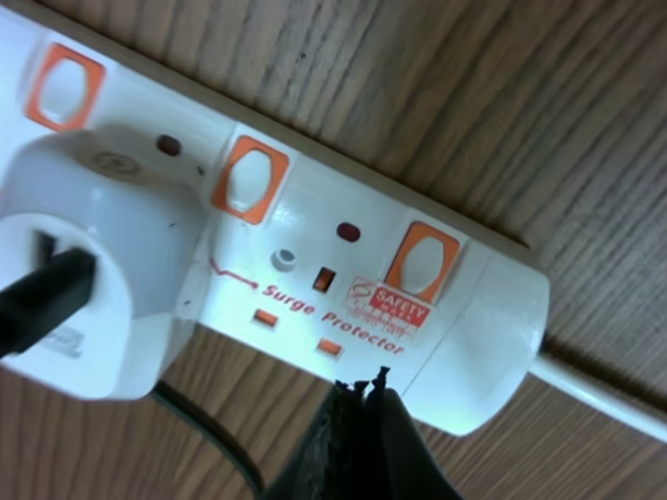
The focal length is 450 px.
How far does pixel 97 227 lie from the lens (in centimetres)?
10.0

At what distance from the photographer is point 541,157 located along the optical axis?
13.4 centimetres

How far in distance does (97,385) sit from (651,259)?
0.172m

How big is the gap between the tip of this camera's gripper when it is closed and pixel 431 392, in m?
0.059

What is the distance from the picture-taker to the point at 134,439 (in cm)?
21.9

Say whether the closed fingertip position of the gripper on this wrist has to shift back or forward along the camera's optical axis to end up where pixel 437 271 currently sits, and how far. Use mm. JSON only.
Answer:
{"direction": "forward", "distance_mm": 35}

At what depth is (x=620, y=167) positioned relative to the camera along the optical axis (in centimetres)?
13.1

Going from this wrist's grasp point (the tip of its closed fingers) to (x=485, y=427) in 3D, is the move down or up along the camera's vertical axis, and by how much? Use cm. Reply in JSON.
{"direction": "down", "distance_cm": 4.0}

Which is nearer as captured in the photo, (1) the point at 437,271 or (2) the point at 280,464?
(1) the point at 437,271

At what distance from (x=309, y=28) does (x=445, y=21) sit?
3.9 cm

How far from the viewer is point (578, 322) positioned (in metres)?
0.155

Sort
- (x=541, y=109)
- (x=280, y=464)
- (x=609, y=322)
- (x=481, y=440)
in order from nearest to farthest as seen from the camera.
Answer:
(x=541, y=109)
(x=609, y=322)
(x=481, y=440)
(x=280, y=464)

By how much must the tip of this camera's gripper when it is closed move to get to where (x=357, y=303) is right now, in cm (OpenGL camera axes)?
(-0.1, 1.8, -4.2)

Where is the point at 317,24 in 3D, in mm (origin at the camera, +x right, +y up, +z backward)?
(-4, 65, -130)

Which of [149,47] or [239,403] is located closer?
[149,47]

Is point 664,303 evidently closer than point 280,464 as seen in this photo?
Yes

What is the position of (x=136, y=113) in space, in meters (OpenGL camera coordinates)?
(-0.053, 0.037, -0.126)

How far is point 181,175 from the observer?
0.128m

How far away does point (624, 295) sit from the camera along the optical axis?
0.148 m

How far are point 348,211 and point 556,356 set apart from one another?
0.331 feet

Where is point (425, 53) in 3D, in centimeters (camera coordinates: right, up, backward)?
(2.7, 5.7, -12.8)

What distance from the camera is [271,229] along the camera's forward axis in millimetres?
131

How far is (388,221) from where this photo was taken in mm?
127

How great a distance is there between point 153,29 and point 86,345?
0.093 m

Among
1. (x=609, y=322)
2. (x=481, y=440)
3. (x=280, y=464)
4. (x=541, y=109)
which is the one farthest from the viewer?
(x=280, y=464)

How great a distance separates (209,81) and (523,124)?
0.319ft
